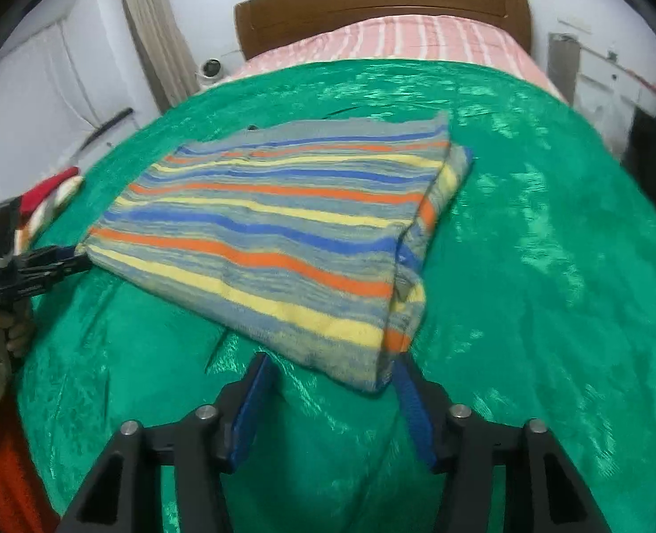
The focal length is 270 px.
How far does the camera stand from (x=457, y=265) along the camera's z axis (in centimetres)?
14.6

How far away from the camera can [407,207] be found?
17.2cm

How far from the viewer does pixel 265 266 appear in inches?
6.20

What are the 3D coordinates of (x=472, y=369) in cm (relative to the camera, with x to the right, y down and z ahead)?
(6.7, 4.6, 10.7)

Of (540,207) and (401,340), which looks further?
(540,207)

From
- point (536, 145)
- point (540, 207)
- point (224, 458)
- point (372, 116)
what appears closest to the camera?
point (224, 458)

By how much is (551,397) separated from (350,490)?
0.100 m

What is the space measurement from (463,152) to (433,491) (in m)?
0.241

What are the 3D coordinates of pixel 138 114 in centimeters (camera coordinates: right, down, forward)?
(-165.2, -137.5, 170.0)

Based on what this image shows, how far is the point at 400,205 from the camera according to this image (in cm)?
17.4

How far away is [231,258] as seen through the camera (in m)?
0.169

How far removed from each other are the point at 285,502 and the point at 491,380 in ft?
0.347

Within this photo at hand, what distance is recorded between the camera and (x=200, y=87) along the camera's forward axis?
1.726 m

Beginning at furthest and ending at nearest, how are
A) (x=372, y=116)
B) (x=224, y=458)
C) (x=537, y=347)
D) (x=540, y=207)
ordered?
1. (x=372, y=116)
2. (x=540, y=207)
3. (x=537, y=347)
4. (x=224, y=458)

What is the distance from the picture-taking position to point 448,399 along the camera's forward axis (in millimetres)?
78

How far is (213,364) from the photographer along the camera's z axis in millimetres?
130

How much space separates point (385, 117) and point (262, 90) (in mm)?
482

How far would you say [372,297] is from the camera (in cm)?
13.0

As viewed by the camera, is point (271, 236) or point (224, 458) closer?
point (224, 458)

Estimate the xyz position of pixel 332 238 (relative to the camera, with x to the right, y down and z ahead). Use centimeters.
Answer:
(0.3, -1.7, 16.5)

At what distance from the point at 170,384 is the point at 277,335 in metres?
0.071

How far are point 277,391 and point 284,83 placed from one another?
75.8 centimetres

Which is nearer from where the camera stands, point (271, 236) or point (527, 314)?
point (527, 314)
